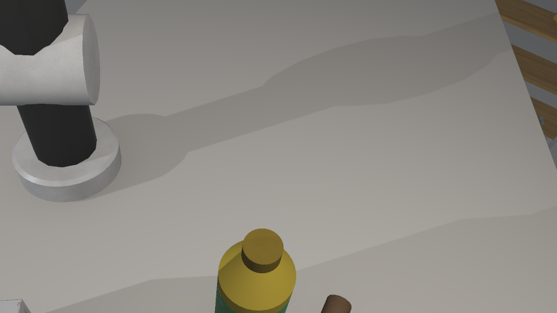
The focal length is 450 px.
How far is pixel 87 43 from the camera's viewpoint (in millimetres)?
400

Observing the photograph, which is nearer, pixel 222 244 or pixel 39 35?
pixel 39 35

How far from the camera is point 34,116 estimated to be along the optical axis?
1.369ft

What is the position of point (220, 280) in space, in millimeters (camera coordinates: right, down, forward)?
(-44, 95, 347)

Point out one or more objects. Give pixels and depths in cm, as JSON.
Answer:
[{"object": "bottle", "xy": [255, 276], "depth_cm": 33.1}]

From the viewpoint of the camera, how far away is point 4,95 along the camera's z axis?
1.260 ft

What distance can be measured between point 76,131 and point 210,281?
0.199m

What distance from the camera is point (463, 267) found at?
49.7 cm

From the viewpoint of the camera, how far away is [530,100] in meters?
0.726

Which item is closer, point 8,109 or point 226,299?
point 226,299

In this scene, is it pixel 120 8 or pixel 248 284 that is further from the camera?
pixel 120 8

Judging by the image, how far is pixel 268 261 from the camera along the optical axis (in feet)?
1.051

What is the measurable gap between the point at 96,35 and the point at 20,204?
196 millimetres

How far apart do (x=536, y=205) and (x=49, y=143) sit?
1.882 ft

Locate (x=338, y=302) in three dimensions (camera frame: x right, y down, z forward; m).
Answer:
(0.056, 0.136, 0.422)

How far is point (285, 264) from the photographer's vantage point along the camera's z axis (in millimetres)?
348

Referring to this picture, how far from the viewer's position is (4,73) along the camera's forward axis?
0.369 metres

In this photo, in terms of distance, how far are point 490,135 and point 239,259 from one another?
1.557ft
